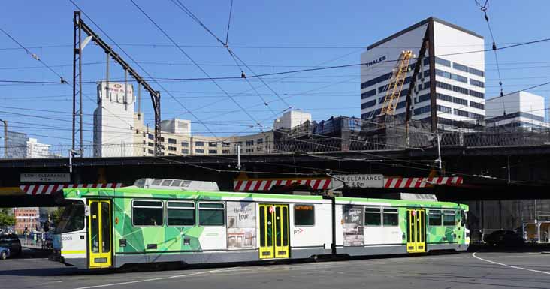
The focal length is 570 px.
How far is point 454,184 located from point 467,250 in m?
4.86

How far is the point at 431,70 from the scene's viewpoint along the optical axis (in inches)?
1741

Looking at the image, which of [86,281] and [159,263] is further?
[159,263]

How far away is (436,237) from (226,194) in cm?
1249

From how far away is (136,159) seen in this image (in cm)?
3322

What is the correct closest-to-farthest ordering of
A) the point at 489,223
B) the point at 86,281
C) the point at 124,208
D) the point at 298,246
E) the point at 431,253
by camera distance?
the point at 86,281 → the point at 124,208 → the point at 298,246 → the point at 431,253 → the point at 489,223

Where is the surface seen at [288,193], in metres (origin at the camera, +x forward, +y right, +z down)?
(24.53, 0.56, 2.09)

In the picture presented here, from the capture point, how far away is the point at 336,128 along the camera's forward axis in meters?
61.3

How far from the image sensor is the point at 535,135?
1428 inches

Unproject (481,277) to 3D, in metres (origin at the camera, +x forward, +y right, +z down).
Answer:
(15.98, 5.75, 3.71)

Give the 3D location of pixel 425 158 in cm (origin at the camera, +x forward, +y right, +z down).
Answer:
(3419, 898, 85)

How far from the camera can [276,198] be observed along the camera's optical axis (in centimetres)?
2214

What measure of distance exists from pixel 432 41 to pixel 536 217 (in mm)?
23562

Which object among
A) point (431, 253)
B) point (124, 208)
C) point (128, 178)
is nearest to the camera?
point (124, 208)

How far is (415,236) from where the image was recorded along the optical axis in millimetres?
27188

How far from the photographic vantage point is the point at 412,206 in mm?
27188

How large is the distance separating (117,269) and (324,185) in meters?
17.4

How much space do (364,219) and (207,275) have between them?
10.2m

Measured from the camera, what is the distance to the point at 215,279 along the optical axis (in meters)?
15.4

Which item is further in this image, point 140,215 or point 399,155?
point 399,155

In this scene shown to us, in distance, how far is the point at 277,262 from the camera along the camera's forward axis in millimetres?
23766

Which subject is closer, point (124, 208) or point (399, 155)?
point (124, 208)

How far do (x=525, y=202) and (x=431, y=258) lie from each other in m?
48.7
